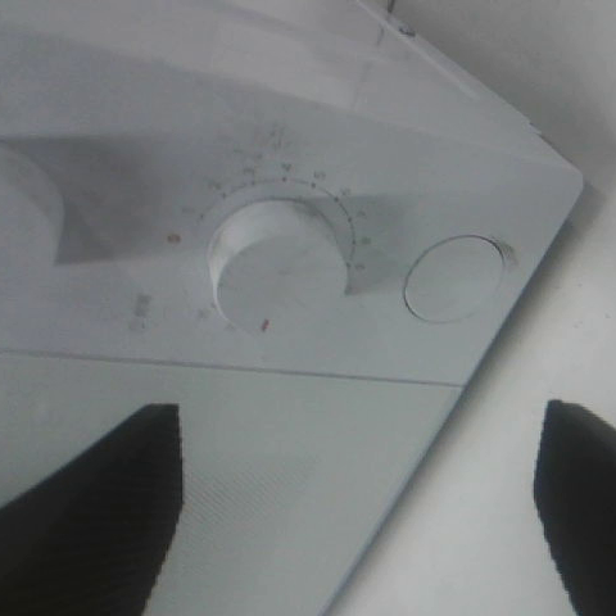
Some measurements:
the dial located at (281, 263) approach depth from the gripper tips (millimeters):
57
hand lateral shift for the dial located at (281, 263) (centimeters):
left: 1.9
